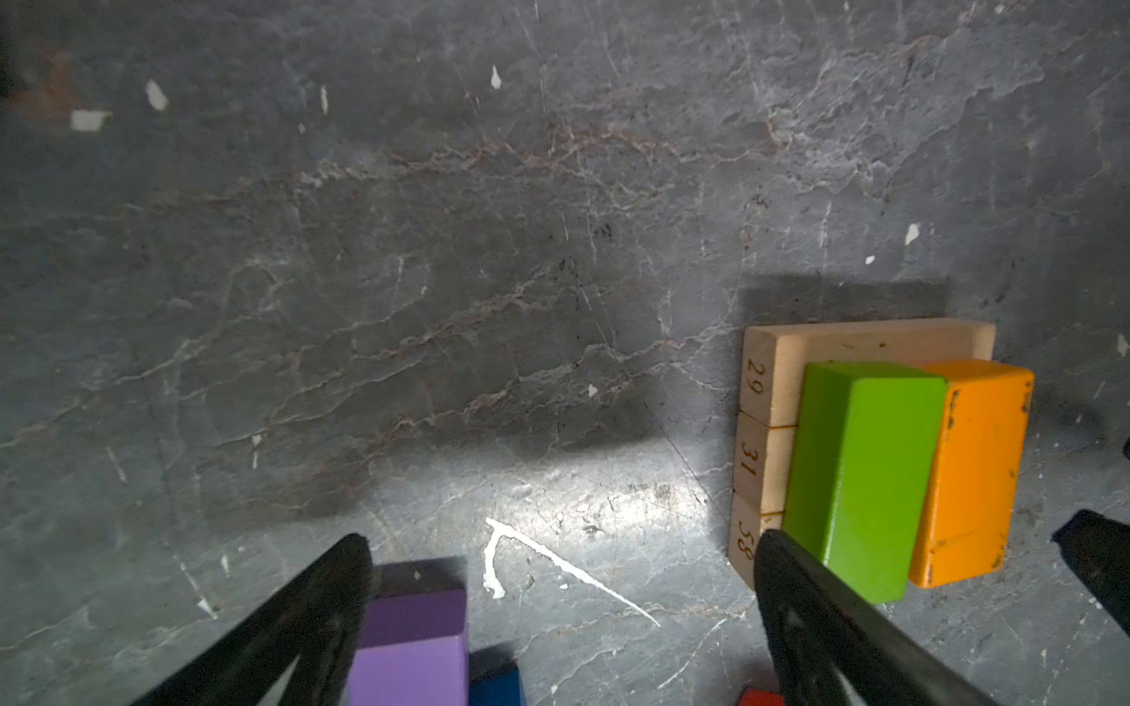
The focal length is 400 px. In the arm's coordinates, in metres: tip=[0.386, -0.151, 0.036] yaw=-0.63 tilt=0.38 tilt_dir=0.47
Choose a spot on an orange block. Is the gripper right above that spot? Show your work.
Orange block: at (971, 493)
Spot straight below the gripper: (545, 507)
Gap right in the image ~ 0.114 m
Gap up in the image ~ 0.008 m
Image right, in the arm's axes = (cos(yaw), sin(yaw)) = (cos(-0.63), sin(-0.63)) = (0.808, -0.589)
Image up, in the arm's axes = (-sin(yaw), cos(yaw)) = (0.589, 0.808)
Move = gap right * image right + gap up * image up = 0.114 * (0.808, -0.589) + 0.008 * (0.589, 0.808) = (0.097, -0.061) m
Target = tip + move = (0.386, -0.151) + (0.097, -0.061) = (0.483, -0.212) m
Length of the move = sqrt(0.097**2 + (-0.061)**2) = 0.115 m
Lined up (within 0.02 m)? 0.115 >= 0.02, so no
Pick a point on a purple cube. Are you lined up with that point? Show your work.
Purple cube: at (409, 663)
Spot straight below the gripper: (545, 507)
Gap right in the image ~ -0.037 m
Gap up in the image ~ -0.028 m
Image right, in the arm's axes = (cos(yaw), sin(yaw)) = (cos(-0.63), sin(-0.63)) = (0.808, -0.589)
Image up, in the arm's axes = (-sin(yaw), cos(yaw)) = (0.589, 0.808)
Move = gap right * image right + gap up * image up = -0.037 * (0.808, -0.589) + (-0.028) * (0.589, 0.808) = (-0.046, -0.001) m
Target = tip + move = (0.386, -0.151) + (-0.046, -0.001) = (0.340, -0.152) m
Length of the move = sqrt((-0.046)**2 + (-0.001)**2) = 0.046 m
Lined up (within 0.02 m)? 0.046 >= 0.02, so no
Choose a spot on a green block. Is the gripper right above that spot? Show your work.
Green block: at (868, 422)
Spot straight below the gripper: (545, 507)
Gap right in the image ~ 0.076 m
Gap up in the image ~ 0.030 m
Image right, in the arm's axes = (cos(yaw), sin(yaw)) = (cos(-0.63), sin(-0.63)) = (0.808, -0.589)
Image up, in the arm's axes = (-sin(yaw), cos(yaw)) = (0.589, 0.808)
Move = gap right * image right + gap up * image up = 0.076 * (0.808, -0.589) + 0.030 * (0.589, 0.808) = (0.079, -0.021) m
Target = tip + move = (0.386, -0.151) + (0.079, -0.021) = (0.465, -0.172) m
Length of the move = sqrt(0.079**2 + (-0.021)**2) = 0.082 m
Lined up (within 0.02 m)? 0.082 >= 0.02, so no
